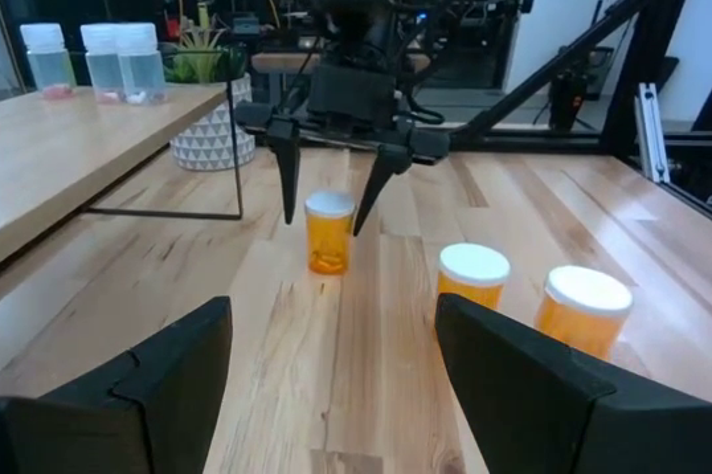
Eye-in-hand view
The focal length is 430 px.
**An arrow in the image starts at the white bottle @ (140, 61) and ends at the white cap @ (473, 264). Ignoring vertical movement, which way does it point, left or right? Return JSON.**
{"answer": "right"}

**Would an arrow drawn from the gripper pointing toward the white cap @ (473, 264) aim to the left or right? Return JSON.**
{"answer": "right"}

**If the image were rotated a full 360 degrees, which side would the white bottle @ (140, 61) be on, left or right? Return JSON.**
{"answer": "left"}

